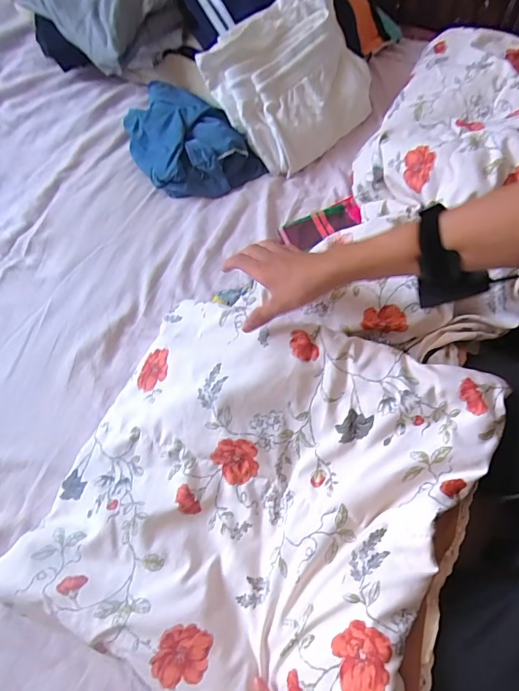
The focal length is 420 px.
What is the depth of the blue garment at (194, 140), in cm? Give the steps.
Edges: (152, 82), (241, 187)
True size ≈ 23.2 cm
Size in pixels = √((241 - 152)² + (187 - 82)²) = 138 px
Depth = focal length · true size / size in pixels = 420 · 23.2 / 138 = 70.6 cm
